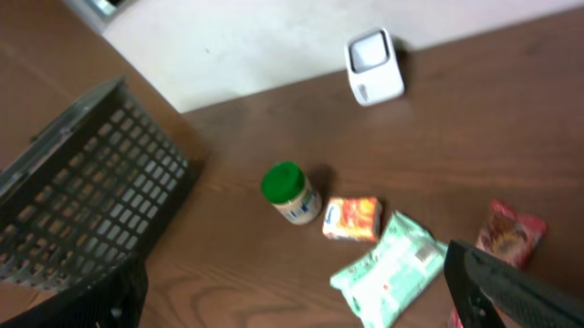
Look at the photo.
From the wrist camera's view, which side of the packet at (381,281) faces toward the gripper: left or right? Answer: left
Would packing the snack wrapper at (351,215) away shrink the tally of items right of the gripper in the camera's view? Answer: yes
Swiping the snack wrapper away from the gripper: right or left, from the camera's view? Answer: right
